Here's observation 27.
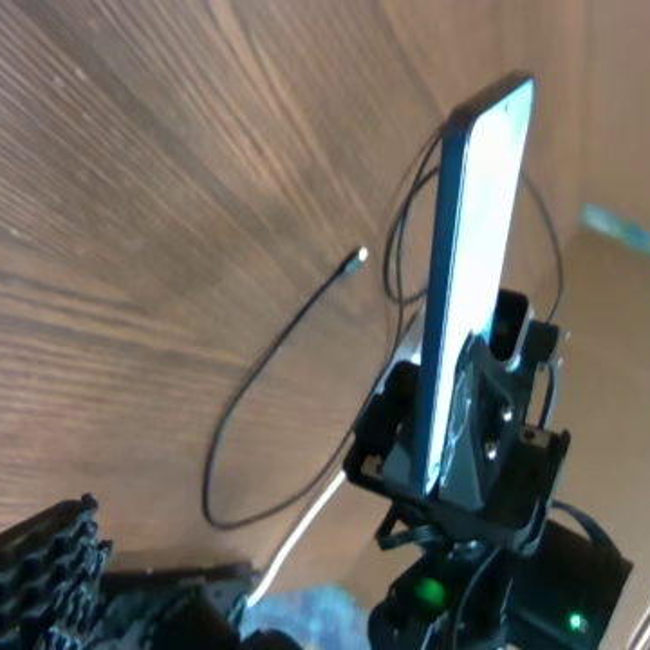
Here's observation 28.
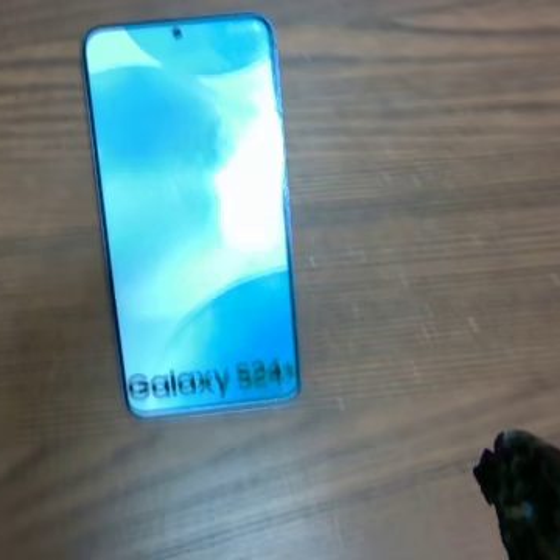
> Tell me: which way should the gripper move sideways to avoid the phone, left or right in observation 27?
left
